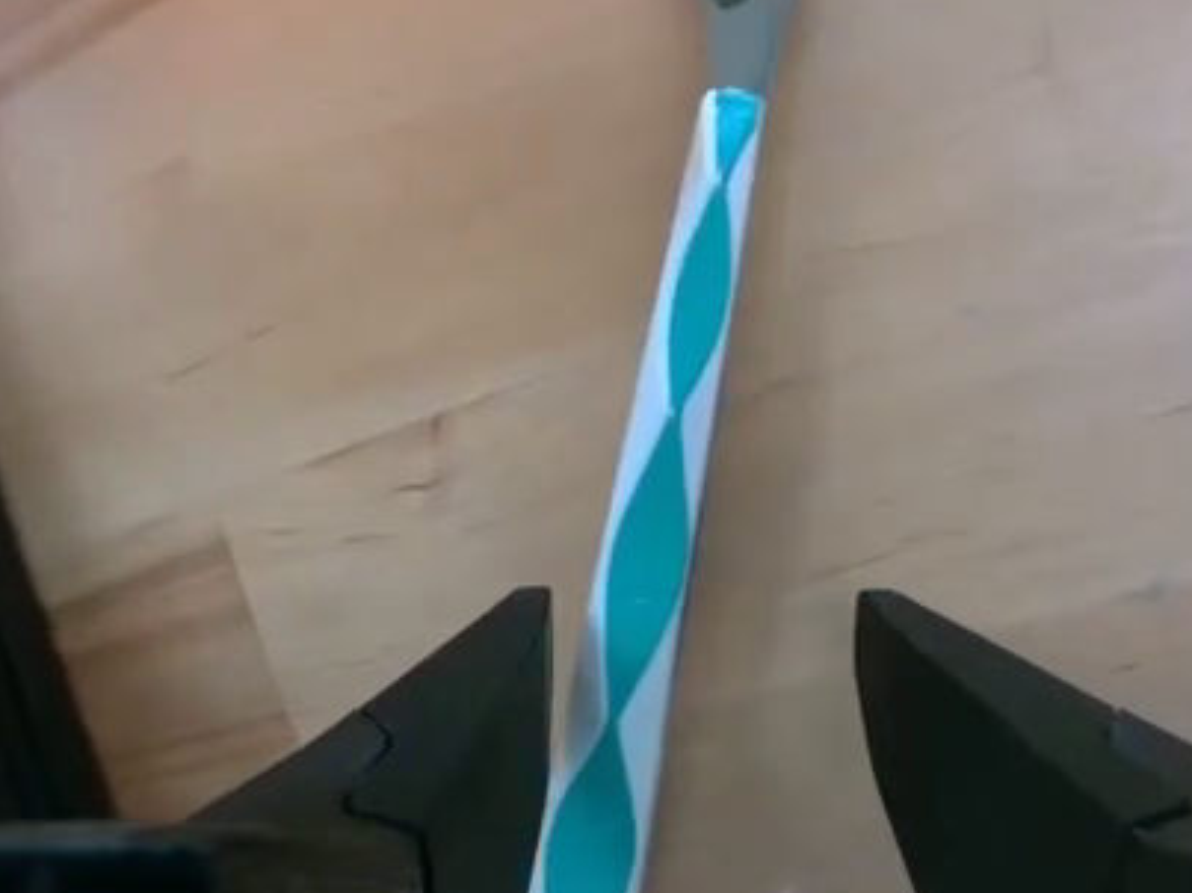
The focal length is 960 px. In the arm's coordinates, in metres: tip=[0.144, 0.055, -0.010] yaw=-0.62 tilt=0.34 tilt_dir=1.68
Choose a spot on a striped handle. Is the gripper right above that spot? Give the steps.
Striped handle: pixel (652, 513)
Spot straight below the gripper: (714, 619)
Gap right in the image ≈ -0.006 m
Gap up in the image ≈ 0.013 m
Image right, in the arm's axes = (cos(yaw), sin(yaw)) = (cos(-0.62), sin(-0.62)) = (0.814, -0.581)
Image up, in the arm's axes = (-sin(yaw), cos(yaw)) = (0.581, 0.814)
Move = gap right · image right + gap up · image up = -0.006 · (0.814, -0.581) + 0.013 · (0.581, 0.814) = (0.003, 0.014) m
Goal = tip + move = (0.144, 0.055) + (0.003, 0.014) = (0.147, 0.069) m
Distance to move = √(0.003² + 0.014²) = 0.014 m
Lined up (within 0.02 m)? 0.014 < 0.02, so yes
